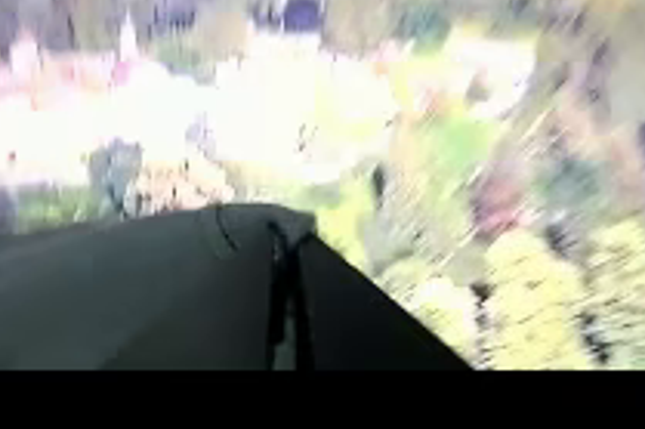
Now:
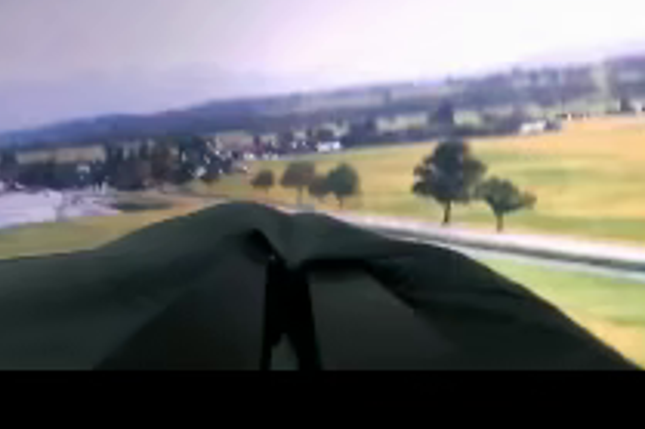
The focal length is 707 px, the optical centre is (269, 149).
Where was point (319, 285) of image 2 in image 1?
on the gripper
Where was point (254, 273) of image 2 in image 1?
on the gripper
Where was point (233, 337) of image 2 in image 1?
on the gripper
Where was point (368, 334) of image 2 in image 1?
on the gripper
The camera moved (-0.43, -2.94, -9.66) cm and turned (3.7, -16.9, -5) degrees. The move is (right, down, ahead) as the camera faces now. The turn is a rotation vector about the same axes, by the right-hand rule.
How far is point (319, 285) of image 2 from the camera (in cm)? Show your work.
Same point in image 1: it moves with the camera, so can't triangulate
Estimated depth ~ 13.0 cm
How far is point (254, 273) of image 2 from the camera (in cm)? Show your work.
Same point in image 1: it moves with the camera, so can't triangulate
Estimated depth ~ 13.3 cm
